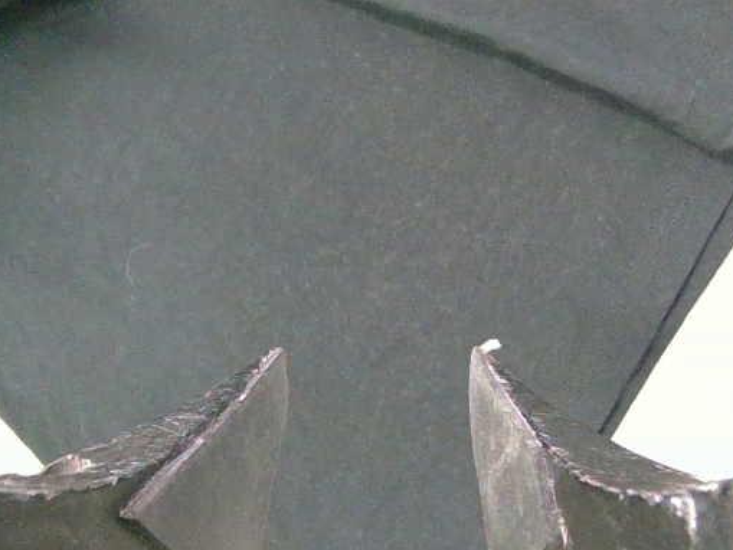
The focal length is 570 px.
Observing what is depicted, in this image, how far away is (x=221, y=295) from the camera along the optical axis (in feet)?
1.014

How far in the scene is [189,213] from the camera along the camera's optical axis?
1.062 feet

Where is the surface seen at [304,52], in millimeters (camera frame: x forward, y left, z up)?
(304, 32, 117)

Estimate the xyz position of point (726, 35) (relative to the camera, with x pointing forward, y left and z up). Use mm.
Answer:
(222, -145, 97)

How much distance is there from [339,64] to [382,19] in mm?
31

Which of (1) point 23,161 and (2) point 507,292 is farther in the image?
(1) point 23,161

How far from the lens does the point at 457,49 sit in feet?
0.882

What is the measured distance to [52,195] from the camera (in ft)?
1.218

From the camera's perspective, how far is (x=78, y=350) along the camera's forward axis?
1.143 ft

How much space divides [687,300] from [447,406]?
0.110 m

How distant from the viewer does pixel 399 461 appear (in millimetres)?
259

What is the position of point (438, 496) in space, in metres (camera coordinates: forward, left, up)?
(0.250, -0.032, -0.100)

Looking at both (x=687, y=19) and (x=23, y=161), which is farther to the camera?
(x=23, y=161)

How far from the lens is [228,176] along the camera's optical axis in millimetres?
315

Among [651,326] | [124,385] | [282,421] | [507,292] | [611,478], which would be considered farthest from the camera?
[124,385]

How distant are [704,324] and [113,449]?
0.708ft

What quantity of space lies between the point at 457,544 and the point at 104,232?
26.7 centimetres

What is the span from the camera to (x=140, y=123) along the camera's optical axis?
0.346 metres

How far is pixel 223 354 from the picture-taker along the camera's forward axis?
304 mm

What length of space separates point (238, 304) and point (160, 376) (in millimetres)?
65

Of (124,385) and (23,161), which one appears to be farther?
(23,161)

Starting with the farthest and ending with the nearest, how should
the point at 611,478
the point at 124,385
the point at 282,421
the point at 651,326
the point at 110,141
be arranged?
the point at 110,141, the point at 124,385, the point at 651,326, the point at 282,421, the point at 611,478

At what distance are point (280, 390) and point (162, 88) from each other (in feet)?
0.865
